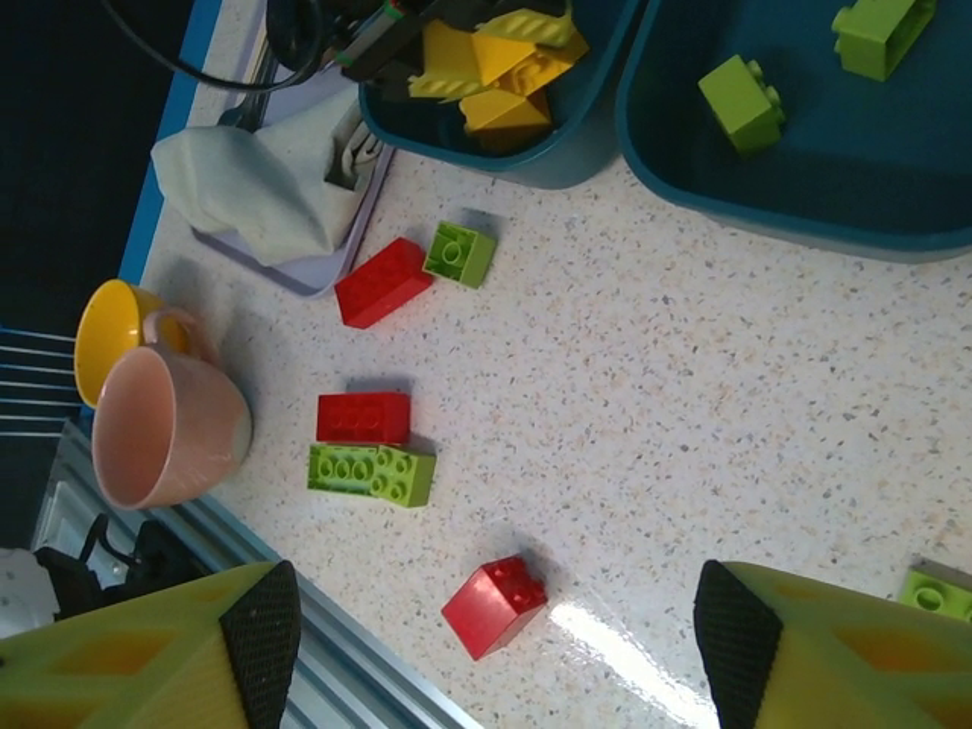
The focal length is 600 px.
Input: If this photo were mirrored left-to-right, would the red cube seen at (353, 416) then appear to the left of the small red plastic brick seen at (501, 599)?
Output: No.
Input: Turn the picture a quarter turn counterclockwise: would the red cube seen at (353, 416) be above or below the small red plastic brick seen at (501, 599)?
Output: Below.
